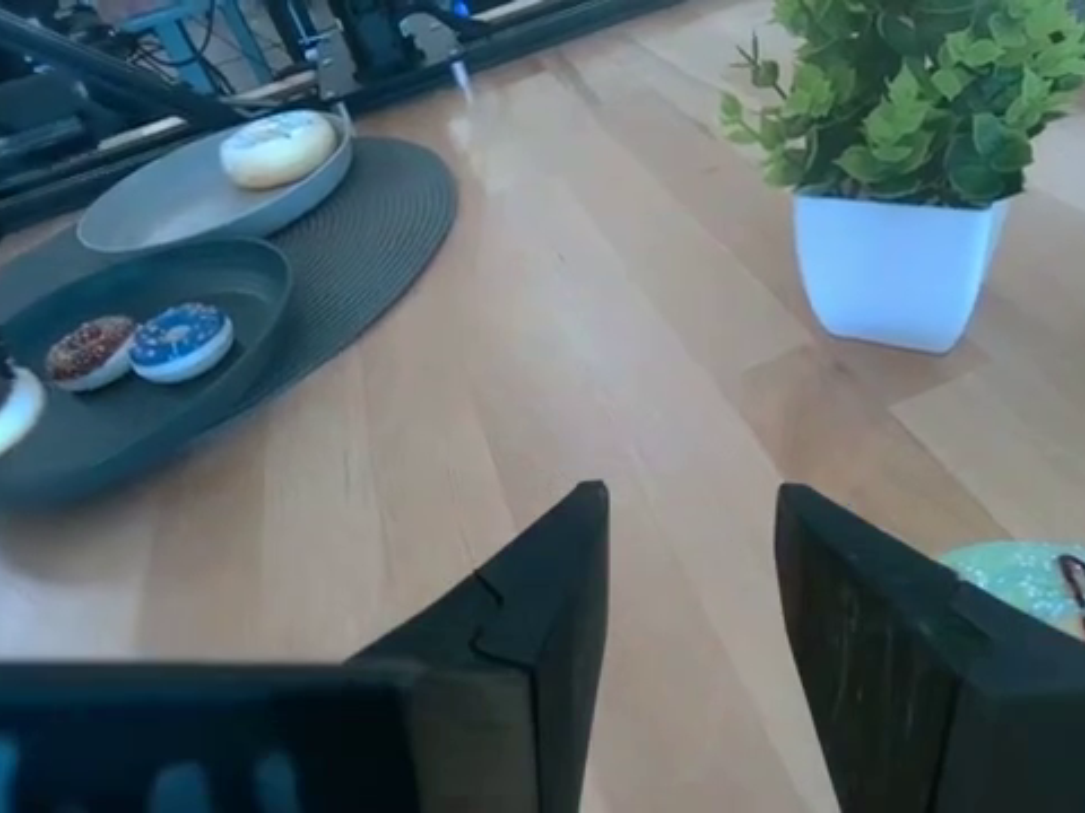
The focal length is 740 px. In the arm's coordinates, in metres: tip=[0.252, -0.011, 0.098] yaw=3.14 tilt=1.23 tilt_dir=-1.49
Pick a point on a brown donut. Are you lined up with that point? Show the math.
Brown donut: at (91, 351)
Where the gripper would land if lowered vertically: (775, 810)
Error right in the image ≈ -0.298 m
Error up in the image ≈ 0.220 m
Image right, in the arm's axes = (cos(yaw), sin(yaw)) = (cos(3.14), sin(3.14)) = (-1.000, 0.002)
Image up, in the arm's axes = (-sin(yaw), cos(yaw)) = (-0.002, -1.000)
Move = error right × image right + error up × image up = -0.298 × (-1.000, 0.002) + 0.220 × (-0.002, -1.000) = (0.298, -0.221) m
Goal = tip + move = (0.252, -0.011) + (0.298, -0.221) = (0.550, -0.232) m
Distance to move = √(0.298² + (-0.221)²) = 0.371 m
Lined up (within 0.02 m)? 0.371 ≥ 0.02, so no
